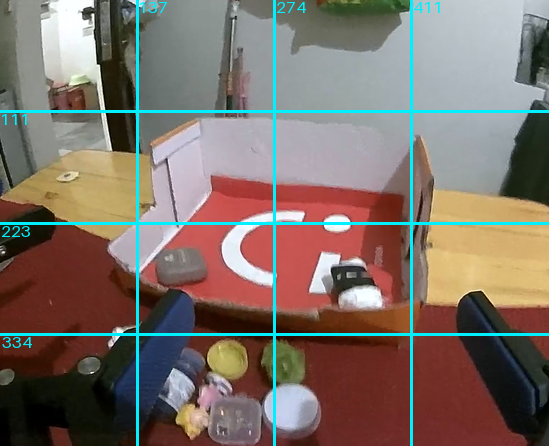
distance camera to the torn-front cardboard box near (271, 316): 238 millimeters
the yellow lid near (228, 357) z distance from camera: 236 millimeters
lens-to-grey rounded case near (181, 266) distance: 302 millimeters
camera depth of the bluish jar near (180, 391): 201 millimeters
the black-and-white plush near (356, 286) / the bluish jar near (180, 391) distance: 159 millimeters
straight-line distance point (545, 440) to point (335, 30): 1246 millimeters
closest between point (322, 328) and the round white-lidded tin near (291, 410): the round white-lidded tin near (291, 410)
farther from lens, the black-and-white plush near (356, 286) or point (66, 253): point (66, 253)
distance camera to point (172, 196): 375 millimeters
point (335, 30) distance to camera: 1047 millimeters
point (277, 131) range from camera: 414 millimeters
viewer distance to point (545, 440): 40 millimeters
